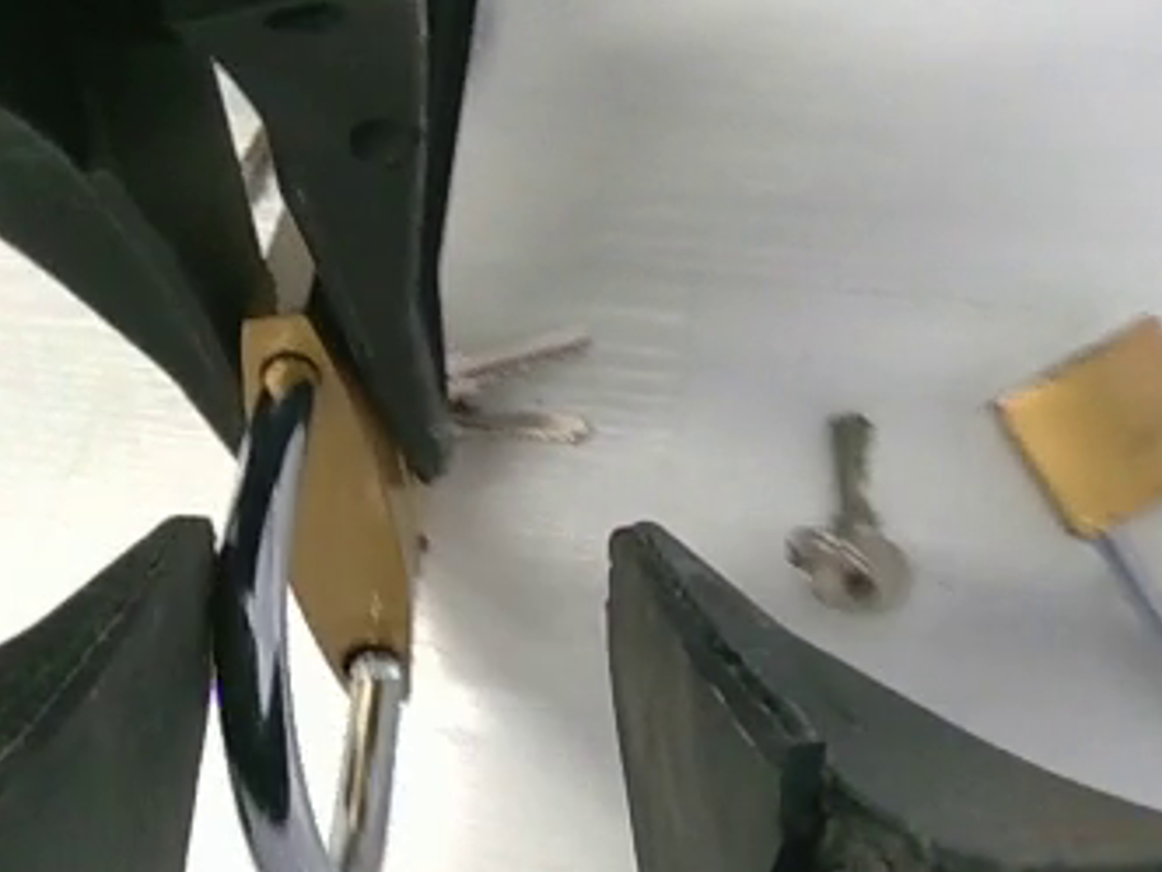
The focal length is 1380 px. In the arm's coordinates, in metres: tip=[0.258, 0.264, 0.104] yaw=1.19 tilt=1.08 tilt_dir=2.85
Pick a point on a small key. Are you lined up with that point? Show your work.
Small key: at (862, 572)
Going straight down, the gripper lands at: (509, 600)
Gap right in the picture: about 0.060 m
Gap up in the picture: about 0.004 m
Picture right, in the arm's axes = (cos(yaw), sin(yaw)) = (cos(1.19), sin(1.19)) = (0.372, 0.928)
Picture up, in the arm's axes = (-sin(yaw), cos(yaw)) = (-0.928, 0.372)
Move = gap right * picture right + gap up * picture up = 0.060 * (0.372, 0.928) + 0.004 * (-0.928, 0.372) = (0.019, 0.057) m
Goal = tip + move = (0.258, 0.264) + (0.019, 0.057) = (0.277, 0.321) m
Length of the move = sqrt(0.019^2 + 0.057^2) = 0.060 m
Lined up (within 0.02 m)? 0.060 >= 0.02, so no
